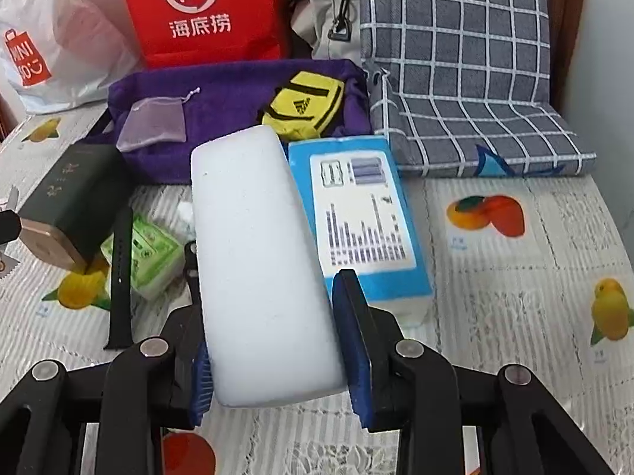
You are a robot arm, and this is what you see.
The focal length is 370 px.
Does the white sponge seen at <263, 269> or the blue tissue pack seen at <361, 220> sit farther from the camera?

the blue tissue pack

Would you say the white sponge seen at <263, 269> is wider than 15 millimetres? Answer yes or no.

yes

